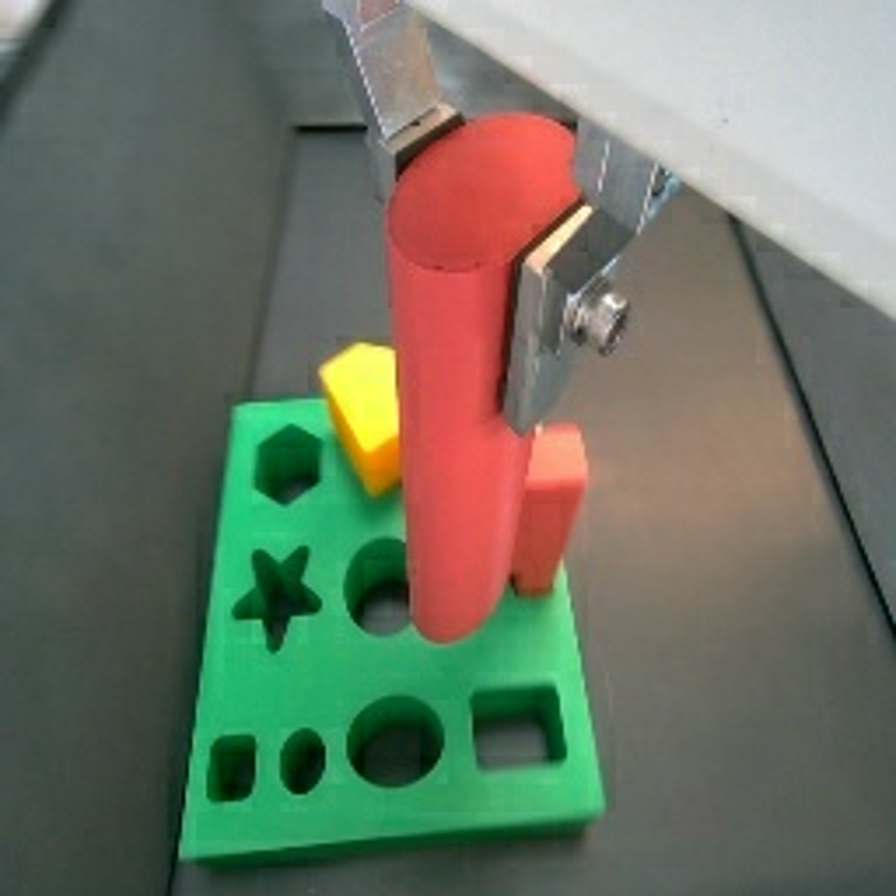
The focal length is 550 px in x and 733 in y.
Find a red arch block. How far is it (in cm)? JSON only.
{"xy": [551, 509], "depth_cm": 28.5}
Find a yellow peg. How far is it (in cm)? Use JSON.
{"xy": [365, 414], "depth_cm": 35.2}
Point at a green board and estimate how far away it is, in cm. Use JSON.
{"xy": [334, 827], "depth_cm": 29.4}
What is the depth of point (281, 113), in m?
0.641
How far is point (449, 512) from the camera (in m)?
0.176
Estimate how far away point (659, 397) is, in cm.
48.9
